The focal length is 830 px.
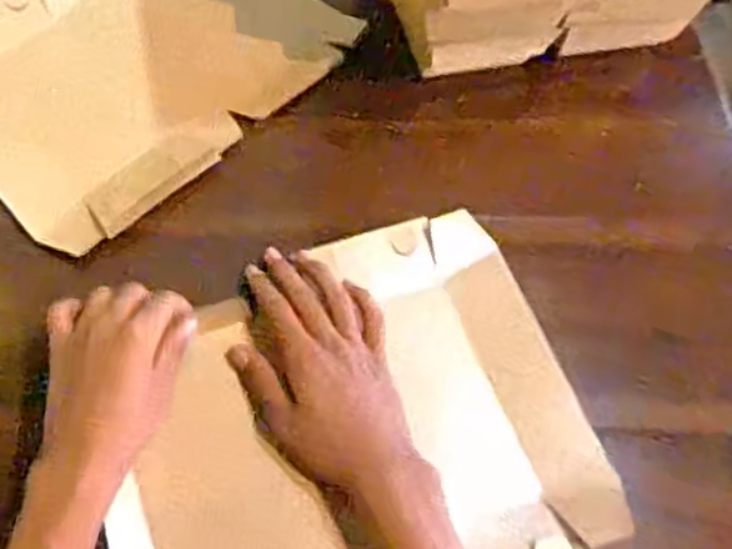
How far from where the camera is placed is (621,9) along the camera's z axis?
0.657 m

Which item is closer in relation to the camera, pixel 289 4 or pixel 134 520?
pixel 134 520

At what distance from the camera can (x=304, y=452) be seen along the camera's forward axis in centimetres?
55.6

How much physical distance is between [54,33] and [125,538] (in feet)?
1.362

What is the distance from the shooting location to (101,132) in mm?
628

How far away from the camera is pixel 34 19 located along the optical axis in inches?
26.08

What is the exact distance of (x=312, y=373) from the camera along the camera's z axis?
56.0 cm

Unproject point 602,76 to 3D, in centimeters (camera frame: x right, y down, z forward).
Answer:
(19.2, -16.5, 72.7)

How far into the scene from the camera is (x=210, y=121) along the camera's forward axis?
2.078 feet

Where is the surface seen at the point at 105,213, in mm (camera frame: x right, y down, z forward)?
(-191, -44, 591)

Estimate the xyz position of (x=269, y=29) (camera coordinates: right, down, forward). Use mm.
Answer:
(-82, -208, 694)

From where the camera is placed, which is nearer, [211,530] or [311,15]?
[211,530]

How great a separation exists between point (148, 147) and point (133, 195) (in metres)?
0.046

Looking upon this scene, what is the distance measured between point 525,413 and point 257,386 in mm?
179

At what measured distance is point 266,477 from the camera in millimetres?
552

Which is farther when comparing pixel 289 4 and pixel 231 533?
pixel 289 4

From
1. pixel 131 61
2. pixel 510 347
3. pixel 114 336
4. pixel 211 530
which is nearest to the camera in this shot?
pixel 114 336

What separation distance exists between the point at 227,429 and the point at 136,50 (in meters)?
0.331

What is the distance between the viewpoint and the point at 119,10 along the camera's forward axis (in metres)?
0.689

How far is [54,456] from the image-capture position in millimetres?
460

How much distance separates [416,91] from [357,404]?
0.288 meters

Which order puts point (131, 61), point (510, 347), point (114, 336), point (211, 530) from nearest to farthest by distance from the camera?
point (114, 336), point (211, 530), point (510, 347), point (131, 61)
